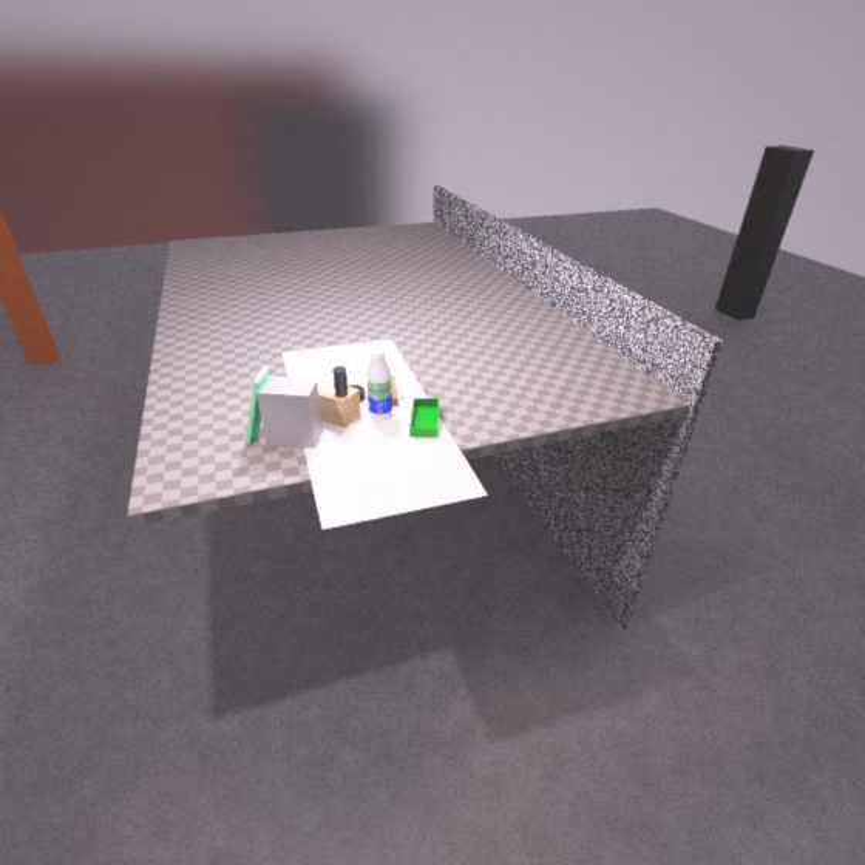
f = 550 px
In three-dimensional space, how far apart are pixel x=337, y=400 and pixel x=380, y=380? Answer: approx. 3.7 in
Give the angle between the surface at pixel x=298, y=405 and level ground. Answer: approx. 90°
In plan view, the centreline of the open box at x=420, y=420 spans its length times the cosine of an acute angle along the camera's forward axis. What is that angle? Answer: approx. 2°
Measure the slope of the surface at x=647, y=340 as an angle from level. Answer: approx. 90°
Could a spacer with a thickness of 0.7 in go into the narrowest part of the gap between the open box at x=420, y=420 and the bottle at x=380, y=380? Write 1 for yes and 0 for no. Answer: 1
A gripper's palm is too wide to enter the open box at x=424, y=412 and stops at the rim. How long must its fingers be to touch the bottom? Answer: approx. 0.8 in
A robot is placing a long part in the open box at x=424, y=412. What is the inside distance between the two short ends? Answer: approx. 4.4 in
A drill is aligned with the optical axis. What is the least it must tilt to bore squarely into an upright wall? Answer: approx. 34°
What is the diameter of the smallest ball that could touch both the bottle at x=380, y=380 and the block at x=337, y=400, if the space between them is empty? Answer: approx. 0.6 in
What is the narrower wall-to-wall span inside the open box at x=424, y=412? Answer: approx. 2.0 in
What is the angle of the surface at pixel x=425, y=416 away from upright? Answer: approx. 90°
